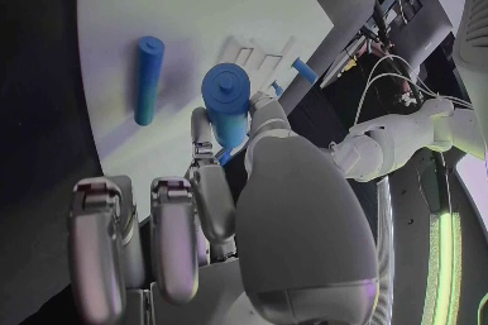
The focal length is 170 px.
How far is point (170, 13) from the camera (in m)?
0.076
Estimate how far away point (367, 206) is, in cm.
198.8
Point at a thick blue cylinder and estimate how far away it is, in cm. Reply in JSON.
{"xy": [149, 60], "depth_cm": 7.4}
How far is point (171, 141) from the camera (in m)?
0.183
